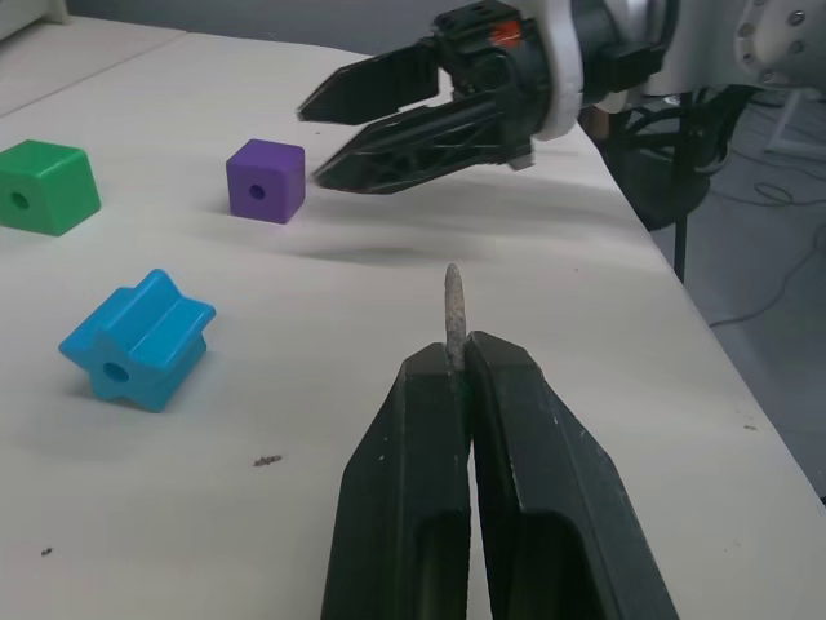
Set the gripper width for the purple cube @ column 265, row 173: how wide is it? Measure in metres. Approx. 0.034m
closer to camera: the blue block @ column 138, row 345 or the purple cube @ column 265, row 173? The blue block
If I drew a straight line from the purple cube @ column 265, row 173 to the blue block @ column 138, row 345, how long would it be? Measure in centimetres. Approx. 10.6cm
